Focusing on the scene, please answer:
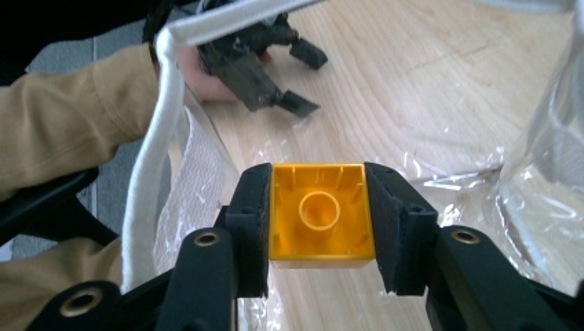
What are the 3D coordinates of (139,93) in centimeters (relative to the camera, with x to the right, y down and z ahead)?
(-15.0, -7.1, 29.4)

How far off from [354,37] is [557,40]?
0.695 feet

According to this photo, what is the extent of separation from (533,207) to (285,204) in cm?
25.6

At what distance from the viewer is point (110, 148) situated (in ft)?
1.042

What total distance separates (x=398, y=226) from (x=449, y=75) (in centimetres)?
30.8

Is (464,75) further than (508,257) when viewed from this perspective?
Yes

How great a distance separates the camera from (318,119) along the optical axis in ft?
1.064

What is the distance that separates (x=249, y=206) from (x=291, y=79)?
300 millimetres

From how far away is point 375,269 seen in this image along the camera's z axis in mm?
253

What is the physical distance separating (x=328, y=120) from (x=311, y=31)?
0.453 ft

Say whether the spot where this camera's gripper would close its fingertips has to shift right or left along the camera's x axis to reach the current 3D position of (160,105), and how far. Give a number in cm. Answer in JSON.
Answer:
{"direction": "left", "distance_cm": 5.2}

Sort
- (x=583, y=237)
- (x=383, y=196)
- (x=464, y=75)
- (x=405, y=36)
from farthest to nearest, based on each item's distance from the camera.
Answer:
(x=405, y=36) → (x=464, y=75) → (x=583, y=237) → (x=383, y=196)

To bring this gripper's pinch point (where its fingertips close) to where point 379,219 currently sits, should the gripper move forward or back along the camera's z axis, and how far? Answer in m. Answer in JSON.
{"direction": "back", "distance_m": 0.026}

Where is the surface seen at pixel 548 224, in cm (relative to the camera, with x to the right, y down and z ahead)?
(21.4, 4.9, 24.7)

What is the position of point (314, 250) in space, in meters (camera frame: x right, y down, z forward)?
(0.008, 0.028, 0.098)

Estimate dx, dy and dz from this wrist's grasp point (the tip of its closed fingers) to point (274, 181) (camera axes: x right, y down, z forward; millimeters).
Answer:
(-15, -1, -7)

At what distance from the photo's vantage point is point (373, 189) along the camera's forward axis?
92mm

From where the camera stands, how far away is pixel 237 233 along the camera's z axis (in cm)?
7.3

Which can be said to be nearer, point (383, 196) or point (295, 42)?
point (383, 196)

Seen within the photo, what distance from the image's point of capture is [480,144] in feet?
0.932

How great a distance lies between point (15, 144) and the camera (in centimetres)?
28.5

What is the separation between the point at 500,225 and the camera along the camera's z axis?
0.251 metres

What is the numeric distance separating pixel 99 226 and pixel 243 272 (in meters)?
0.465

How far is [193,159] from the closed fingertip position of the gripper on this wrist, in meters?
0.060

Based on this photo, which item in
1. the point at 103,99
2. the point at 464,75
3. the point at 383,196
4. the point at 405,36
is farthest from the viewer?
the point at 405,36

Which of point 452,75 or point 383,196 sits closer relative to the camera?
point 383,196

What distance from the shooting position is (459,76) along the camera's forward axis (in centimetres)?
31.8
